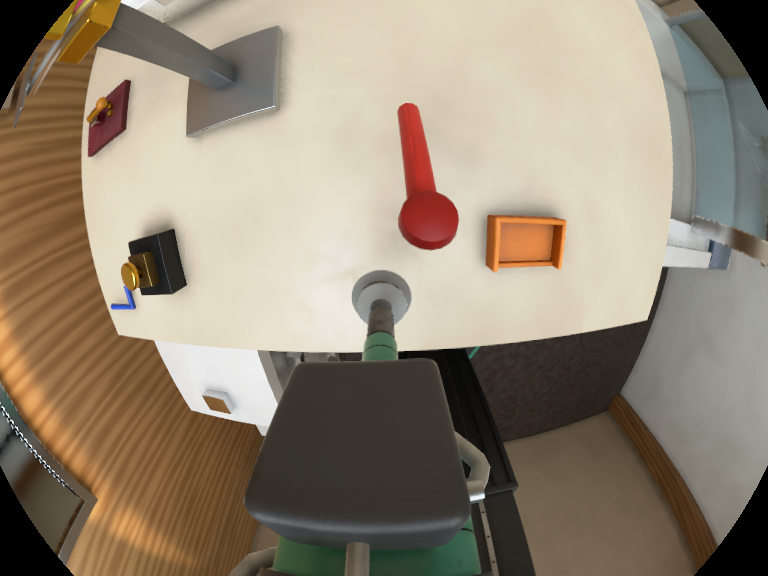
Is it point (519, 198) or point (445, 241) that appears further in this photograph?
point (519, 198)

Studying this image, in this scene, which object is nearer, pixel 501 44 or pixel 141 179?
pixel 501 44

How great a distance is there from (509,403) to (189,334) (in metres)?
1.838

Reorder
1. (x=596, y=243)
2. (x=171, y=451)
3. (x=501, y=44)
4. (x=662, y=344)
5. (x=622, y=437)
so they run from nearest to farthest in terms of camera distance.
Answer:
(x=501, y=44) < (x=596, y=243) < (x=171, y=451) < (x=662, y=344) < (x=622, y=437)

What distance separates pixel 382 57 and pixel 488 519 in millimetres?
746

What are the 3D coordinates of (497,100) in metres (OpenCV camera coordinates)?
(0.117, -0.193, 0.194)

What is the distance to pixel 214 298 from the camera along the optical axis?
0.928ft

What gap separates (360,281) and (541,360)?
1634 mm

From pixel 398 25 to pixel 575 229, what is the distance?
1.006ft

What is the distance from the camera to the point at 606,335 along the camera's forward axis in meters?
1.312

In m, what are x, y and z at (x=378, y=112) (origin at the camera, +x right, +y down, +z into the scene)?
(-0.005, -0.169, 0.206)

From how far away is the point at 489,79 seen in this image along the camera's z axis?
0.185 m

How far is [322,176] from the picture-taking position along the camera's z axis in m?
0.230

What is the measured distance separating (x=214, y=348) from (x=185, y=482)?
0.927 meters

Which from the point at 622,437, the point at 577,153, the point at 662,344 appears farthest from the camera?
the point at 622,437

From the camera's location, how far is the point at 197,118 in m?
0.184

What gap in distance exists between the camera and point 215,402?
535 mm

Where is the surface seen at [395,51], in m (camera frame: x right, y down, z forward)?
(0.012, -0.237, 0.178)

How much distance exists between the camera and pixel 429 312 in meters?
0.285

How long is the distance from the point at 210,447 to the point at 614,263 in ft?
5.437

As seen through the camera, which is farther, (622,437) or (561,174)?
(622,437)

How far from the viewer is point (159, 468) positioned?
55.9 centimetres

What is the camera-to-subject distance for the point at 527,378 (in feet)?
4.670
